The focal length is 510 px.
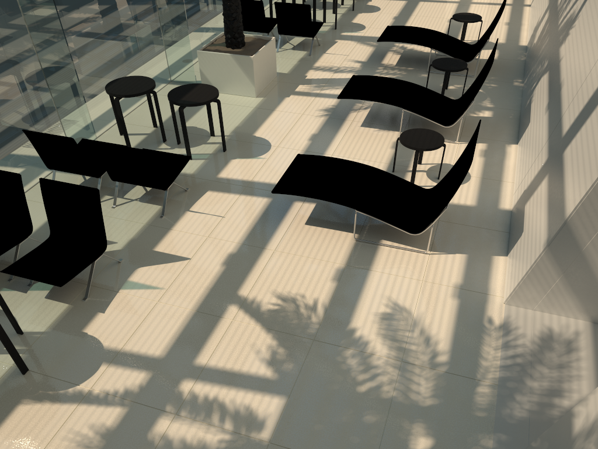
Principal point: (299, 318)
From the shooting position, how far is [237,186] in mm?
6597

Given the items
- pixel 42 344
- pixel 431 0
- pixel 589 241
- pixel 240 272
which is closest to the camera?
pixel 589 241

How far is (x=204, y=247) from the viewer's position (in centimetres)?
571

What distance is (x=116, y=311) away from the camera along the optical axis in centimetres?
501

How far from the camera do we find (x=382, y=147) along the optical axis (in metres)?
7.28

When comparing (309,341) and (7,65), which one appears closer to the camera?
(309,341)

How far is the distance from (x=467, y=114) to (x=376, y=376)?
5.53 m

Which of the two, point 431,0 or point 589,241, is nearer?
point 589,241

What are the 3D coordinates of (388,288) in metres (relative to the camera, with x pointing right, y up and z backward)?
(0.91, 0.31, -5.19)

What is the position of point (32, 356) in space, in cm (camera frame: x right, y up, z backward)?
(-242, -34, -462)

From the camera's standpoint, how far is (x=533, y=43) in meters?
9.43

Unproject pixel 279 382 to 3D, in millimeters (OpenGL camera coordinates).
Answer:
(-168, -539, -4378)

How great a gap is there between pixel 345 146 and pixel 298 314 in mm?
3460

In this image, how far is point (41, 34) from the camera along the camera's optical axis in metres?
6.05

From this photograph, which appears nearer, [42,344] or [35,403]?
[35,403]

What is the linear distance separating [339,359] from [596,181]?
97.6 inches

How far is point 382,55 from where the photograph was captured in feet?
32.4

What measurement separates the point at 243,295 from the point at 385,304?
4.67 feet

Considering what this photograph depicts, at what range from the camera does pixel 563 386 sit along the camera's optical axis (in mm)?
4309

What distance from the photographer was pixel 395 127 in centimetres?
771

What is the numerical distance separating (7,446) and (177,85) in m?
7.17

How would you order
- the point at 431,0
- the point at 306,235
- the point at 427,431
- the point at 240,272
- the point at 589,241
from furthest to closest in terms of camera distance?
the point at 431,0
the point at 306,235
the point at 240,272
the point at 589,241
the point at 427,431

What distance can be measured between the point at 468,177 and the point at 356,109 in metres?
2.49
